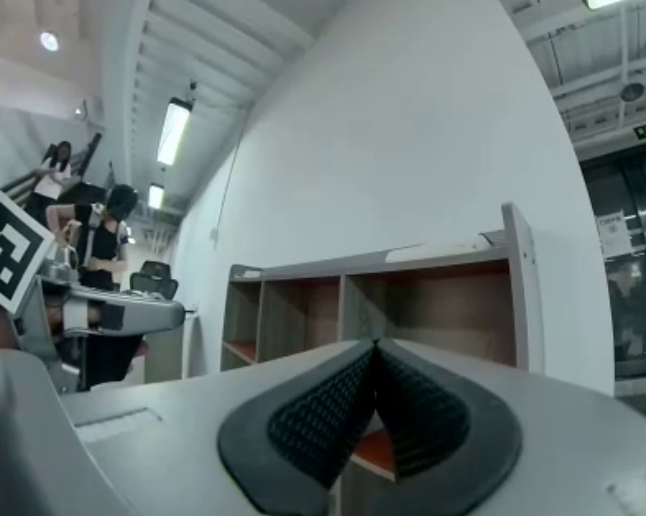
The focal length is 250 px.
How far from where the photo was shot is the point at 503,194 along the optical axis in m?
0.309

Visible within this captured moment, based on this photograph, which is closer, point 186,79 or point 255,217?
point 255,217

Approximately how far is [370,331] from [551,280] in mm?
286

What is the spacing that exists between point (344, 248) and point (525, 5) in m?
1.877

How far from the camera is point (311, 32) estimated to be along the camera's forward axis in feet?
3.851

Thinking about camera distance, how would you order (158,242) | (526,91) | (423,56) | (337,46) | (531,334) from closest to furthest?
(531,334)
(526,91)
(423,56)
(337,46)
(158,242)

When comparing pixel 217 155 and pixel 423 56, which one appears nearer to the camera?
pixel 423 56

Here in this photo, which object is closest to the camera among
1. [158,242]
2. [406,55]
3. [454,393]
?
[454,393]

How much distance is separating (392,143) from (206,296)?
1.609 metres

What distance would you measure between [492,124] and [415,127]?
0.609ft

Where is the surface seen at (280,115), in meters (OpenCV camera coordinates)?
(-0.272, -0.797, 1.290)

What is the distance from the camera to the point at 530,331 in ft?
0.604

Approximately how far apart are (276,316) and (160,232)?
534.7 centimetres

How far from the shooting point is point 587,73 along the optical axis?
0.880 m

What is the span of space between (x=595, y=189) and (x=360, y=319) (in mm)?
3233

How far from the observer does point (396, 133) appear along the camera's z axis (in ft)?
1.710

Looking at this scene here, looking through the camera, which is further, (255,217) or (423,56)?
(255,217)

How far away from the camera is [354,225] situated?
1.934 ft

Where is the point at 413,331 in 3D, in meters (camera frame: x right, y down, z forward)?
(0.153, 0.132, 0.413)

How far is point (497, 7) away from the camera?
0.307 metres

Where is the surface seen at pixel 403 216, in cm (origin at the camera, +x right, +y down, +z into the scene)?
(16.0, -8.2, 47.1)

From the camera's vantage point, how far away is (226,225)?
1.628 m

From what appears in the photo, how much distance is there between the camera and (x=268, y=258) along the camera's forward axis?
37.71 inches
